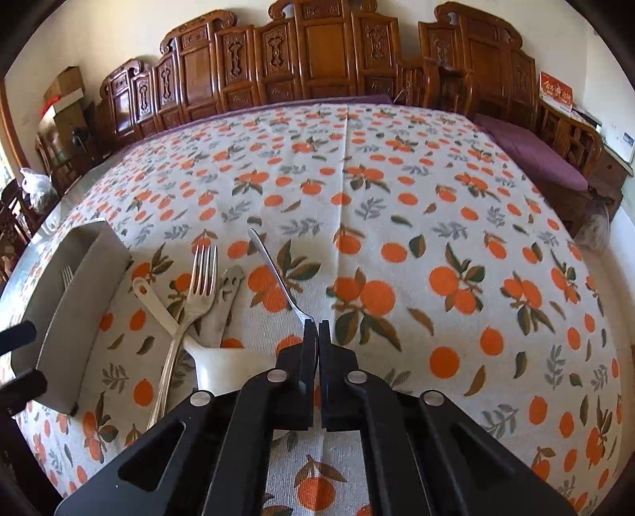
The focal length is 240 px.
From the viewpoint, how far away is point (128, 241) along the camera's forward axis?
0.794 feet

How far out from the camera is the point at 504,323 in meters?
0.14

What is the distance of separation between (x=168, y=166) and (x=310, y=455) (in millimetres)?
490

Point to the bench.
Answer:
[529,152]

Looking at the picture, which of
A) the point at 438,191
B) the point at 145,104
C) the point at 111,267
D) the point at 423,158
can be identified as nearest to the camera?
the point at 111,267

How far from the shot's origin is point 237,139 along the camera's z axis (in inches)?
15.67

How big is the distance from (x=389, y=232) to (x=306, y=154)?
18.4 cm

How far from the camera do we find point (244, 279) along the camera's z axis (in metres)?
0.19

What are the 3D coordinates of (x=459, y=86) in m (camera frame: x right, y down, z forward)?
(0.451, -0.572, 0.508)

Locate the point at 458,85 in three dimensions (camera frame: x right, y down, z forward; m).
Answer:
(0.449, -0.574, 0.507)

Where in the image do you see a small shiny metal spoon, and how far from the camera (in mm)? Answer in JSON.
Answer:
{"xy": [278, 274], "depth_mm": 185}

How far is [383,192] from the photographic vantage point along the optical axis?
0.784ft

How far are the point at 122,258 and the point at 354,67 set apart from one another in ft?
3.89

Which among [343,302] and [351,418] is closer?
[351,418]

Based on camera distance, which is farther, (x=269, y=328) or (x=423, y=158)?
(x=423, y=158)

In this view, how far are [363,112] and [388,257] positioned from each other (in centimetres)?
40.2

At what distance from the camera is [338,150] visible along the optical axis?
0.31 m

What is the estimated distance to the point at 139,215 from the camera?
277mm

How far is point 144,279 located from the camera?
0.20 meters
